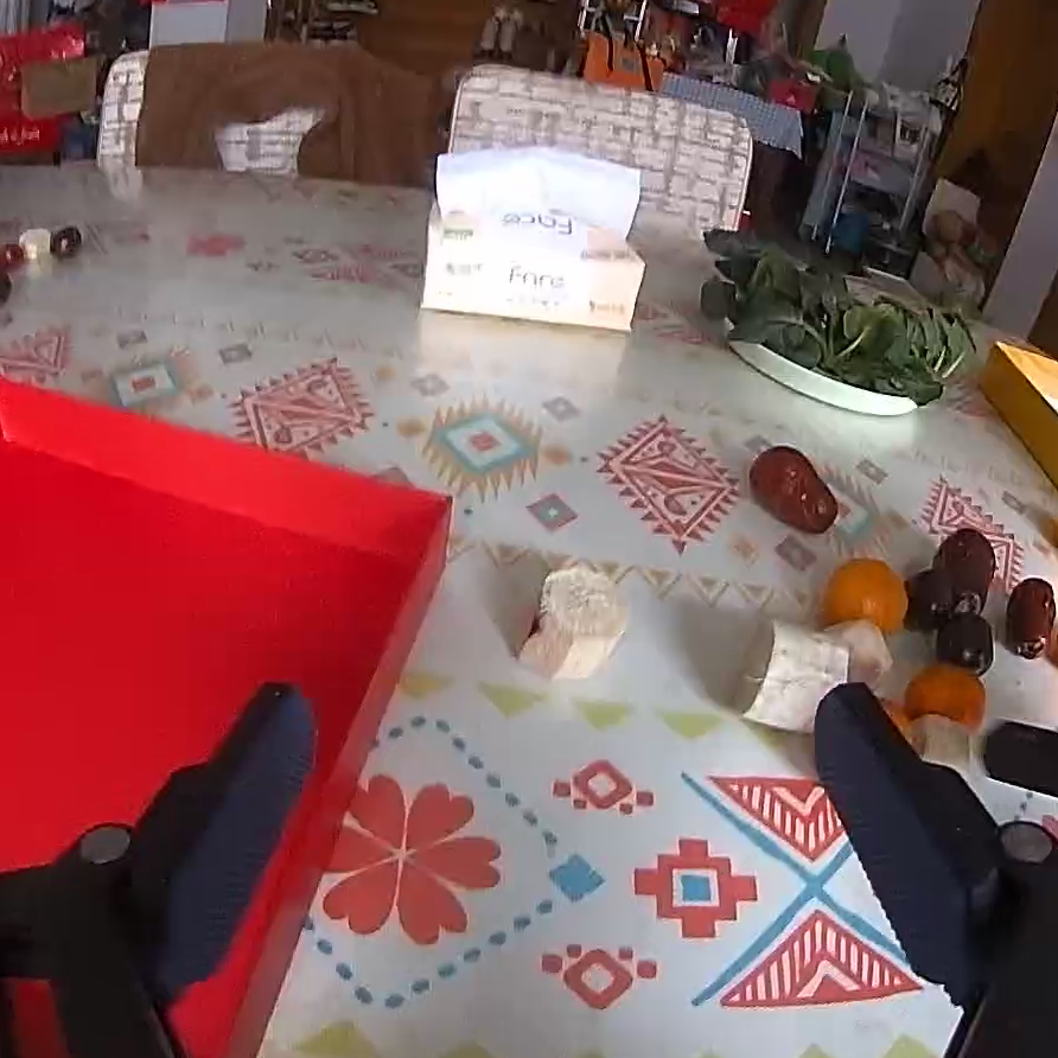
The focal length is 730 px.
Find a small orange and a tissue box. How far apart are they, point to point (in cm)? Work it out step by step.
Small orange: pixel (861, 588), depth ≈ 26.9 cm
Tissue box: pixel (545, 267), depth ≈ 43.9 cm
Gap across the image ≈ 21.9 cm
Depth gap = 43.9 - 26.9 = 17.0 cm
Distance = sqrt(gap across the image^2 + depth gap^2) = sqrt(21.9^2 + 17.0^2) = 27.7 cm
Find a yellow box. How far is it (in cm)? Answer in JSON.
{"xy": [1026, 384], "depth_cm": 49.0}
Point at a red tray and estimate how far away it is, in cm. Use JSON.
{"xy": [50, 599], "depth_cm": 21.4}
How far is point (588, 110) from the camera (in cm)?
86.6
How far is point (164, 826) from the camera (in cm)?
7.1
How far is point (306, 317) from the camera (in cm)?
42.0
